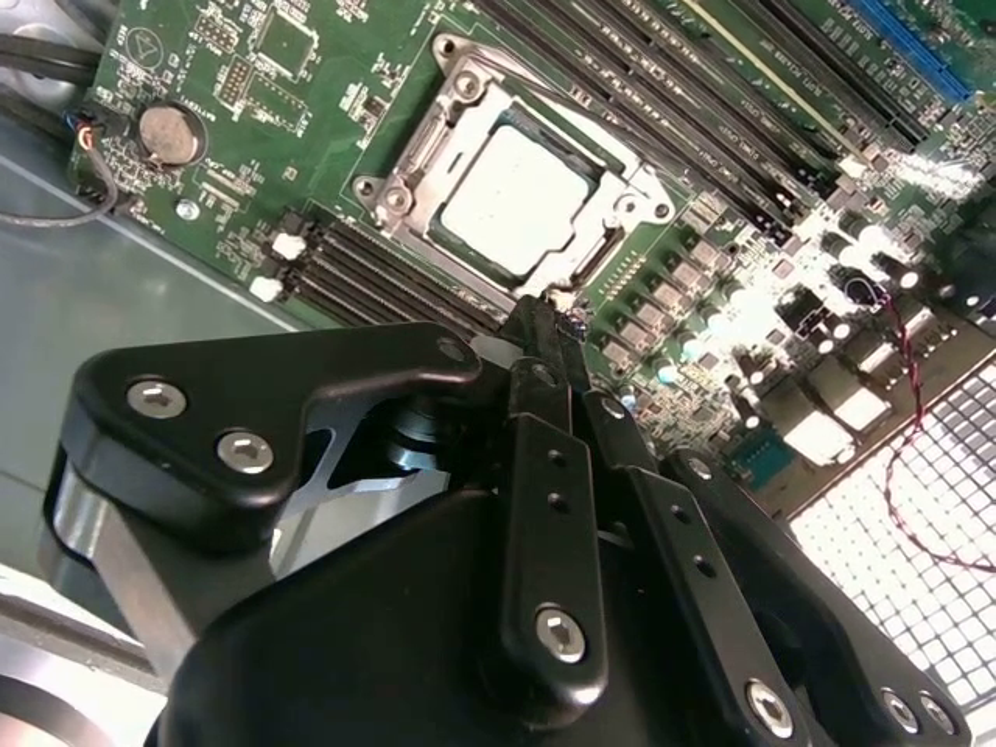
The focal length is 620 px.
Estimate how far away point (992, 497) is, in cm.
18.9
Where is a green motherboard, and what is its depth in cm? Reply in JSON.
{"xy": [780, 120], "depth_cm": 20.6}
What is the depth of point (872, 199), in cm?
22.1
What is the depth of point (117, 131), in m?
0.22
